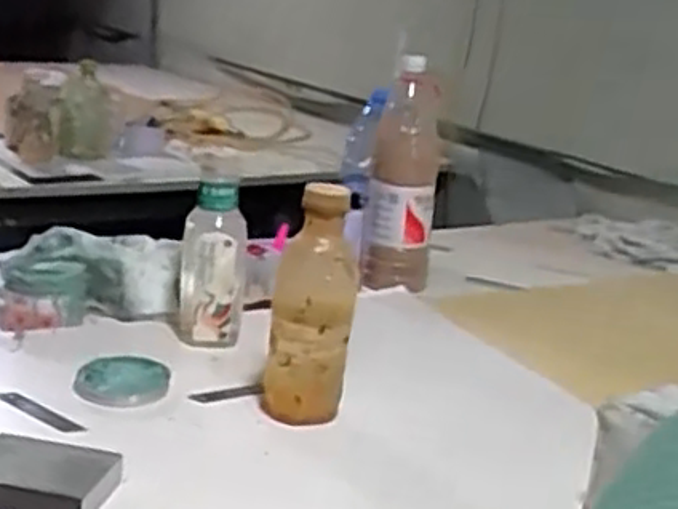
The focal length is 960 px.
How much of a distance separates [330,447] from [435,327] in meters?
0.305

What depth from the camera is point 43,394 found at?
83.4cm

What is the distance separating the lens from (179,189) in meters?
1.666

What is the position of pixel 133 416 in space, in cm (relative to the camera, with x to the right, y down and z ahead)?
(-17.4, 13.7, 81.3)

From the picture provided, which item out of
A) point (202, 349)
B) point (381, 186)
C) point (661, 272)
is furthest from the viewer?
point (661, 272)

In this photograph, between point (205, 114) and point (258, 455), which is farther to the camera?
point (205, 114)

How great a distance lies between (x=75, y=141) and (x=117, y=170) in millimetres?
99

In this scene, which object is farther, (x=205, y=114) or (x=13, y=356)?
(x=205, y=114)

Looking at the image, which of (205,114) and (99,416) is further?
(205,114)

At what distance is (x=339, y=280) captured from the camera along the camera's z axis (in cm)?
80.7

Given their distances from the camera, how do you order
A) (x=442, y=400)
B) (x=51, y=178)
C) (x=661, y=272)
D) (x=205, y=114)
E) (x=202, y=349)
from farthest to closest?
(x=205, y=114) → (x=51, y=178) → (x=661, y=272) → (x=202, y=349) → (x=442, y=400)

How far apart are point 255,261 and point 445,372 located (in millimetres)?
330

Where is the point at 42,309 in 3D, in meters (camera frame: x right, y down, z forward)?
(-0.301, 0.056, 0.978)

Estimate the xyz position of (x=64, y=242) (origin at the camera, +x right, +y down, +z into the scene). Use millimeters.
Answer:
(-300, -13, 1053)

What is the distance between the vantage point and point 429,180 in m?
1.233

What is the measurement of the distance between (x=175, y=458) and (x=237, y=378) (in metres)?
0.132

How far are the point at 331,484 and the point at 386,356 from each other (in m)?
0.246

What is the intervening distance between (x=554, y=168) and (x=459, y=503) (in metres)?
1.211

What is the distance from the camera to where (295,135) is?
2.200m

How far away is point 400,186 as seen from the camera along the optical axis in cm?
121.2

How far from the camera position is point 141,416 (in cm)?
81.5

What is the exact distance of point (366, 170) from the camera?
1352mm

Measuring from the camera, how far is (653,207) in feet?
5.550
